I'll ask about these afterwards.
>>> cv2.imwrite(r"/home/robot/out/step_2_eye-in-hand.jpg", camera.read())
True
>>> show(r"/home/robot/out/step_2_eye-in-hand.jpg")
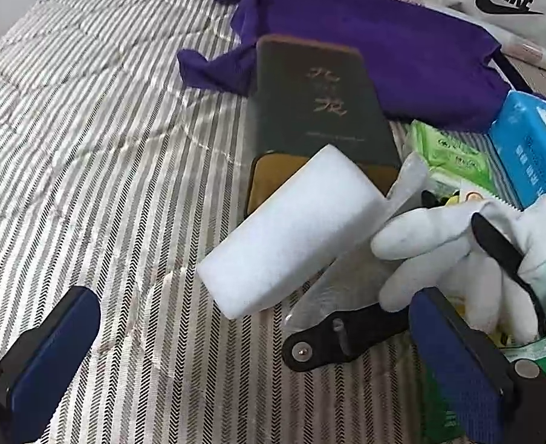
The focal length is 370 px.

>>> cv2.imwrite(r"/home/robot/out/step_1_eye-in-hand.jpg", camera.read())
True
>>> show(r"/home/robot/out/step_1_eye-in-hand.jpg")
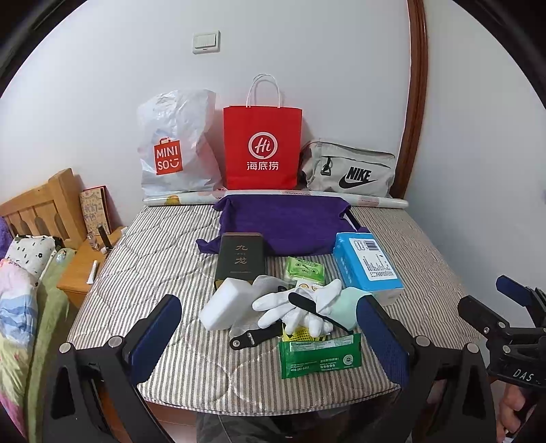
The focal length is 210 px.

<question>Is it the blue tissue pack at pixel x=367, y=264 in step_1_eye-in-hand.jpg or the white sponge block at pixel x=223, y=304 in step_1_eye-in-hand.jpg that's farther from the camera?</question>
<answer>blue tissue pack</answer>
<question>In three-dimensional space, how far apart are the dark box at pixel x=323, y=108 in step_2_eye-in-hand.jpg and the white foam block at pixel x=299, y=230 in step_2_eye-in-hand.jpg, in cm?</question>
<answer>8.4</answer>
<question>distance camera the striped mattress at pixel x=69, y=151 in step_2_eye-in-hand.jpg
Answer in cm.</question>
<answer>22.9</answer>
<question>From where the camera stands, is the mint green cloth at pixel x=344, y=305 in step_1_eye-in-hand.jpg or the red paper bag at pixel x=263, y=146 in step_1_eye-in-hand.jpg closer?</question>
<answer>mint green cloth</answer>
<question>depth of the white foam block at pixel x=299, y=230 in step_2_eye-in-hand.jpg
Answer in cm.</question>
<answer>14.1</answer>
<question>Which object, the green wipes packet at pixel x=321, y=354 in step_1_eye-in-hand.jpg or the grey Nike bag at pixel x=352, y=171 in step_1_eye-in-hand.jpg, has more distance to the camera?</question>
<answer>grey Nike bag</answer>
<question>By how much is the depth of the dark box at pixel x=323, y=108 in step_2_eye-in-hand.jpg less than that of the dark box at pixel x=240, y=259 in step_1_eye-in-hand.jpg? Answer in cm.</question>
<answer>14.3</answer>
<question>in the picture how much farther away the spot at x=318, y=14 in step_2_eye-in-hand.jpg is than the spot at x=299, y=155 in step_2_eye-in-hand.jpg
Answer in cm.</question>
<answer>21.2</answer>
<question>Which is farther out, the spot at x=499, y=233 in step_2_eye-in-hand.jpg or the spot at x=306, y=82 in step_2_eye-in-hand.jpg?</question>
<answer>spot at x=306, y=82 in step_2_eye-in-hand.jpg</answer>
